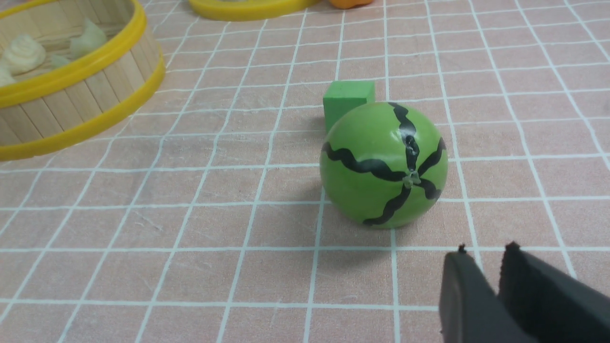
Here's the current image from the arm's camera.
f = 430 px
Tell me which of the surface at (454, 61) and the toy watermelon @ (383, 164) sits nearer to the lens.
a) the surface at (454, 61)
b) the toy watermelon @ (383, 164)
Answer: b) the toy watermelon @ (383, 164)
